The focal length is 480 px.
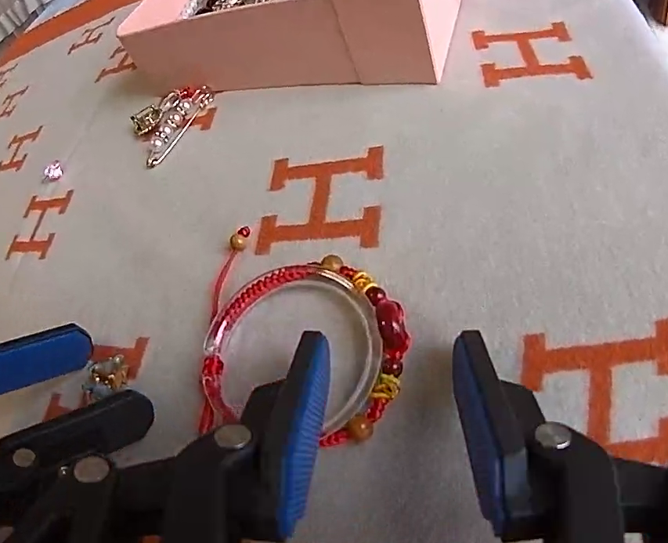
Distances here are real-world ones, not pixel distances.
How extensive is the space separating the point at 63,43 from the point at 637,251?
0.518 m

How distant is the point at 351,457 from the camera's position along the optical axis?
0.127 metres

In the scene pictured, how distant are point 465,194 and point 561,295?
0.049 metres

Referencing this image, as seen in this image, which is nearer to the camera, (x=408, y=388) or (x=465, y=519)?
(x=465, y=519)

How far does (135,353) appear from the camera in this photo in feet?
0.554

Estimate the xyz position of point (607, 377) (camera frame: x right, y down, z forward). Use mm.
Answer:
(73, 31, 113)

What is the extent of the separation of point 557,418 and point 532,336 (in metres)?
0.025

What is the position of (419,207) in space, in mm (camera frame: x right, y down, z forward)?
(29, -22, 160)

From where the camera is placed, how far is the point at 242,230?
178 millimetres

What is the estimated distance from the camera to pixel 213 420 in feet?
0.471

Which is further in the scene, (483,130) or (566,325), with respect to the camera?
(483,130)

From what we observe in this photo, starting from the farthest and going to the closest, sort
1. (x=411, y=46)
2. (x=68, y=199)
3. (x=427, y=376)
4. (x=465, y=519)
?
1. (x=68, y=199)
2. (x=411, y=46)
3. (x=427, y=376)
4. (x=465, y=519)

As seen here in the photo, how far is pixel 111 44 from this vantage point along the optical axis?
33.6cm

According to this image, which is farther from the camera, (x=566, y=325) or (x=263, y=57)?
(x=263, y=57)

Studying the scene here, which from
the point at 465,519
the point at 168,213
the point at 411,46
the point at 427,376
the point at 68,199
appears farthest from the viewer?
the point at 68,199

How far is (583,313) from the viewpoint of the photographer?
0.123m

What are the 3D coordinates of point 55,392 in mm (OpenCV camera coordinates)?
(-118, 53, 173)

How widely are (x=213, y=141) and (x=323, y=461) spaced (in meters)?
0.153

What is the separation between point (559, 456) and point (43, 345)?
6.63 inches

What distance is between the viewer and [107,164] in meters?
0.240

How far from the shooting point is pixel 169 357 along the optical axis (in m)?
0.163

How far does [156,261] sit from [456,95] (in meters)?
0.141

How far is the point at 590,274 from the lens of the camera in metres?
0.128
